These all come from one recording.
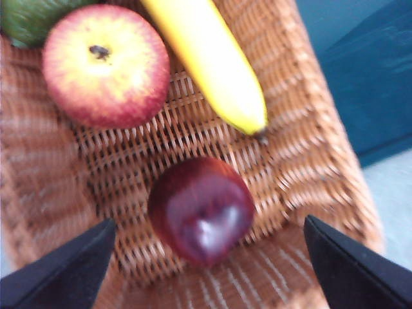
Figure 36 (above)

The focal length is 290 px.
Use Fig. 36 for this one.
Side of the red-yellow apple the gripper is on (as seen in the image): right
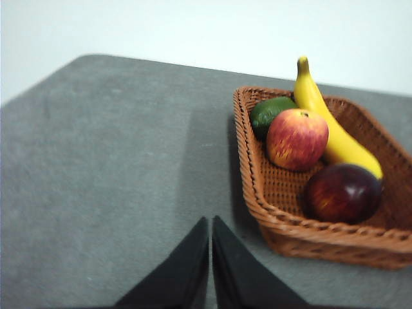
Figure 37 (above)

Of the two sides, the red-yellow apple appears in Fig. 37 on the right.
